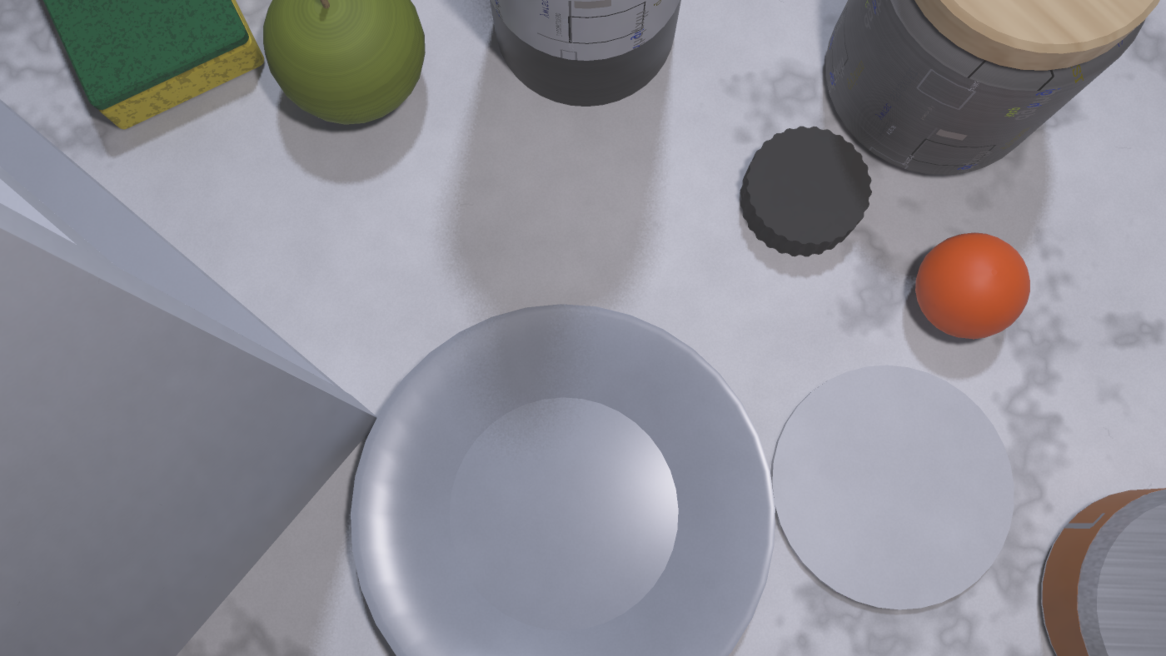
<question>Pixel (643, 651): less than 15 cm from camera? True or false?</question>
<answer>False.</answer>
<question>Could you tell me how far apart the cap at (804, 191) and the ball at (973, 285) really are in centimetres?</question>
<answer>Roughly 7.1 cm.</answer>
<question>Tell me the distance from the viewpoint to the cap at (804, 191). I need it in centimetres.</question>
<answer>Roughly 36.6 cm.</answer>
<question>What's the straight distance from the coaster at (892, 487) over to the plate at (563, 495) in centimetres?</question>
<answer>Roughly 12.4 cm.</answer>
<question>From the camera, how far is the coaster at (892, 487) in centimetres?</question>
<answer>Roughly 35.6 cm.</answer>
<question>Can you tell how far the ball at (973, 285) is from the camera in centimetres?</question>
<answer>Roughly 33.7 cm.</answer>
